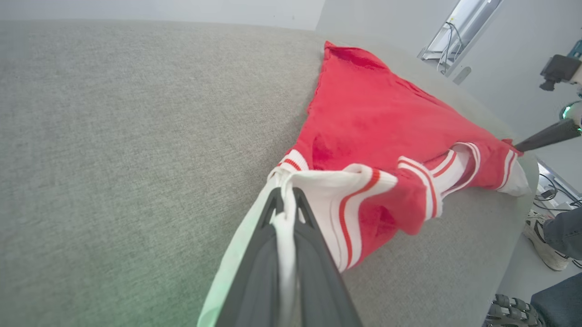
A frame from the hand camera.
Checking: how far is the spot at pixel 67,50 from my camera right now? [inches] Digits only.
7.7
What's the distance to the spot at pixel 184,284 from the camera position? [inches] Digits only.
4.5
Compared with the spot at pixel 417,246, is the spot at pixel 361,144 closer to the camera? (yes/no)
No
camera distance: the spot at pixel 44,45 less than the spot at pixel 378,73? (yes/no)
Yes
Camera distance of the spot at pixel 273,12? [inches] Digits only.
23.7
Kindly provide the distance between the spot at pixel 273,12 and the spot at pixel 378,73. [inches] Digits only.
16.2
